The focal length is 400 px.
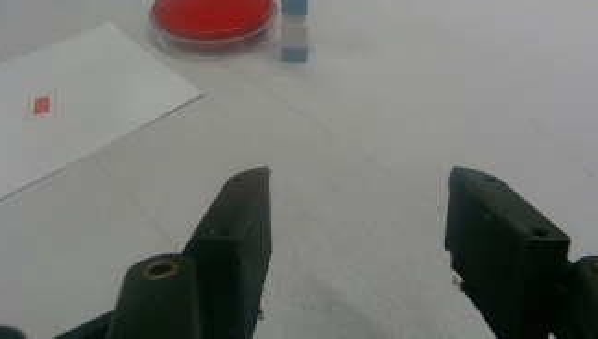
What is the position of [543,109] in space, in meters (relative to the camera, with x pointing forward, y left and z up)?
(0.216, -0.137, 0.034)

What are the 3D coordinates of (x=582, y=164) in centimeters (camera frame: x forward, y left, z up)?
(18.9, -14.0, 0.2)

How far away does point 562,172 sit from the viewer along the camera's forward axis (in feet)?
0.607

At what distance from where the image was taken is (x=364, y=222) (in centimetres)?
16.7

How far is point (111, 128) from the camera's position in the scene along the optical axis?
20.8 centimetres

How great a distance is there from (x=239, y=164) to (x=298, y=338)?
0.085 metres

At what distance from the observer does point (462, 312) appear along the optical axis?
0.140m

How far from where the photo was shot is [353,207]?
0.567 feet

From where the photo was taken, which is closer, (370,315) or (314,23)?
(370,315)

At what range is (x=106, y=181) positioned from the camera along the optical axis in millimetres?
184

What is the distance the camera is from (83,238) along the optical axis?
16.4 cm

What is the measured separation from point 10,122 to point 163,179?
9.3cm

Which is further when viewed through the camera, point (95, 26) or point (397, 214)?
point (95, 26)

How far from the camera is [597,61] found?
247 mm

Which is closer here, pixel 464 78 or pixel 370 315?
pixel 370 315

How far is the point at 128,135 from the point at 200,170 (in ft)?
0.150
